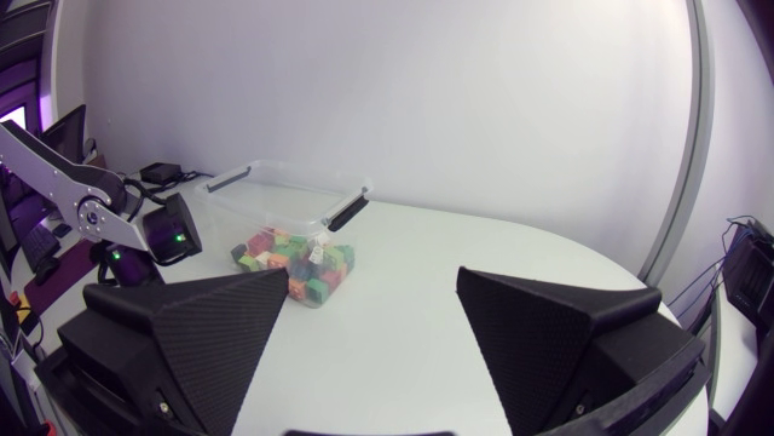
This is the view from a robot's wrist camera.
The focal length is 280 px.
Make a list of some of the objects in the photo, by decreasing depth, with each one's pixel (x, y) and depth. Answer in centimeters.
- black power adapter: [159, 173], 87.9 cm
- colorful toy block: [248, 263], 45.0 cm
- colorful toy block: [331, 279], 43.7 cm
- colorful toy block: [334, 258], 42.5 cm
- colorful toy block: [296, 287], 41.2 cm
- colorful toy block: [317, 291], 40.4 cm
- colorful toy block: [276, 260], 39.7 cm
- colorful toy block: [260, 242], 39.3 cm
- colorful toy block: [299, 270], 38.5 cm
- clear plastic container: [263, 213], 33.9 cm

